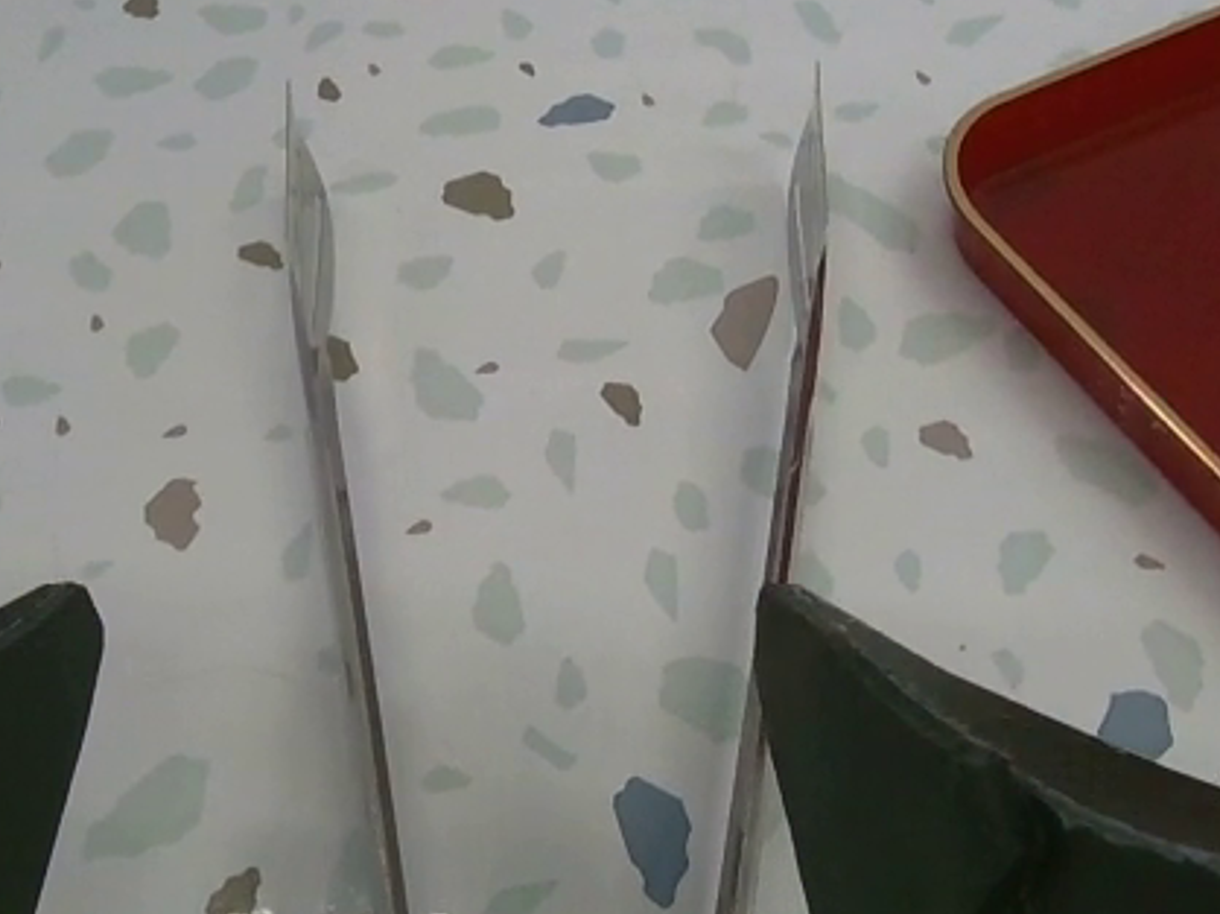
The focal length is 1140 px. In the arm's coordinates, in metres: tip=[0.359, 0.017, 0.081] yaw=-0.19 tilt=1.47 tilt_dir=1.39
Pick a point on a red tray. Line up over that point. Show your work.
Red tray: at (1177, 202)
Spot straight below the gripper: (471, 789)
Offset right in the image ≈ 0.167 m
Offset up in the image ≈ 0.131 m
Image right, in the arm's axes = (cos(yaw), sin(yaw)) = (cos(-0.19), sin(-0.19)) = (0.982, -0.189)
Image up, in the arm's axes = (-sin(yaw), cos(yaw)) = (0.189, 0.982)
Move = offset right × image right + offset up × image up = 0.167 × (0.982, -0.189) + 0.131 × (0.189, 0.982) = (0.189, 0.097) m
Goal = tip + move = (0.359, 0.017) + (0.189, 0.097) = (0.548, 0.114) m
Length of the move = √(0.189² + 0.097²) = 0.212 m
Lined up before moving (within 0.02 m)? 0.212 ≥ 0.02, so no
